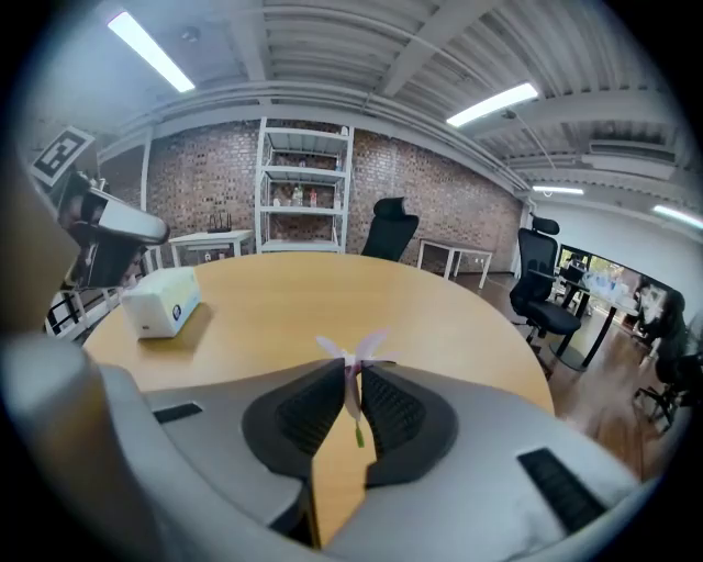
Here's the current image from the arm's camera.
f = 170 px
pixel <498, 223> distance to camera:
10 ft
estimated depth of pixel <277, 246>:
5 ft
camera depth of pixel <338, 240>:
8 ft
